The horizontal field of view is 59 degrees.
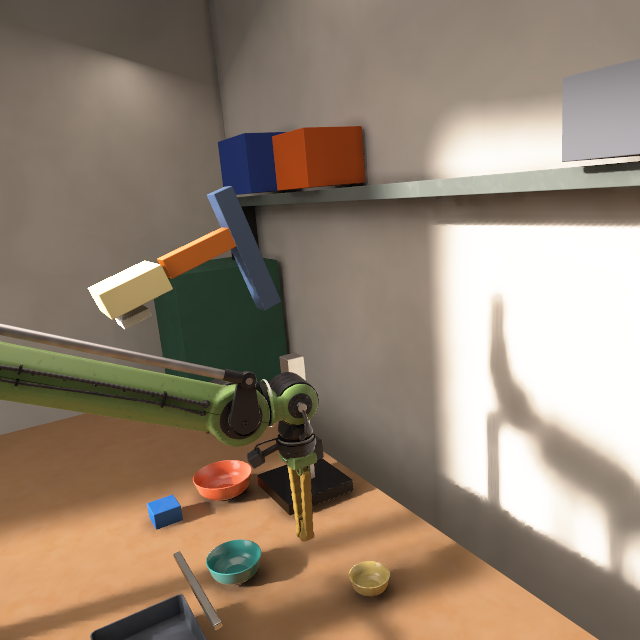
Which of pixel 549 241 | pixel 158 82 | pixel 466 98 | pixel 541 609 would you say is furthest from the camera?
pixel 158 82

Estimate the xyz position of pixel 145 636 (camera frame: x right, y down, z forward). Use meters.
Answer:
(-0.304, 0.551, 0.976)

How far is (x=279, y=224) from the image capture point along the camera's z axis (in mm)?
2493

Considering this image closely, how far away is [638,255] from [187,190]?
2155 mm

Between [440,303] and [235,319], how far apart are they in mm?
1082

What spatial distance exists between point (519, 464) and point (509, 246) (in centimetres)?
59.1

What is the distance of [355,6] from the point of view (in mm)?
1755

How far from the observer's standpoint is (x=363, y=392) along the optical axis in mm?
2148

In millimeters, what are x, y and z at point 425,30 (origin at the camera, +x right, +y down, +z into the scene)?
(286, -784, 1519)

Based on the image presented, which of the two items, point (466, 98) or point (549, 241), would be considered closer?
point (549, 241)

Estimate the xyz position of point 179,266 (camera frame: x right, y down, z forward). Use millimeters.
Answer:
(-289, -110, 1154)

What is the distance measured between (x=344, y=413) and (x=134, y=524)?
1113 mm

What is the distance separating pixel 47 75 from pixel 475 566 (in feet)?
8.163

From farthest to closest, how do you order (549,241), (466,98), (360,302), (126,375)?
1. (360,302)
2. (466,98)
3. (549,241)
4. (126,375)

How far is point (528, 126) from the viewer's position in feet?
4.260

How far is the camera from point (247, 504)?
1387 mm

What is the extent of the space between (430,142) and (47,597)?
1.434 m

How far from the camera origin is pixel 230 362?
2.489 meters

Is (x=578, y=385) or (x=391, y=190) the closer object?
(x=578, y=385)

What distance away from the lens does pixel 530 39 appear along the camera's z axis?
1252mm

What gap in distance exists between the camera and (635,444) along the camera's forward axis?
1218 mm

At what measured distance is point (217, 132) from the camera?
2808mm

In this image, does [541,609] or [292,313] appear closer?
[541,609]
